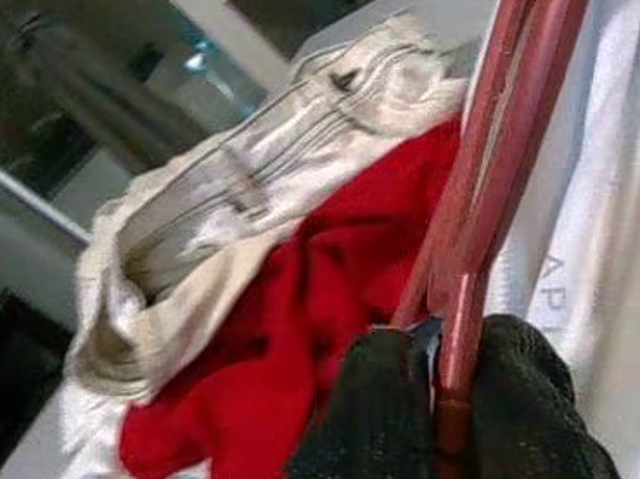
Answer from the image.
In this photo, of pixel <441, 386> and pixel <199, 177>, the one closer to the camera is pixel <441, 386>.
In this photo, of pixel <275, 175> and pixel <348, 448>, the one closer to the camera is pixel <348, 448>.
In this photo, of pixel <163, 225> and pixel <466, 358>, the one closer to the camera is pixel <466, 358>.
Pixel <241, 128> has a depth from the camera of 43 centimetres.
The segment joining pixel <163, 225> and pixel <275, 175> has a length of 8 centimetres.
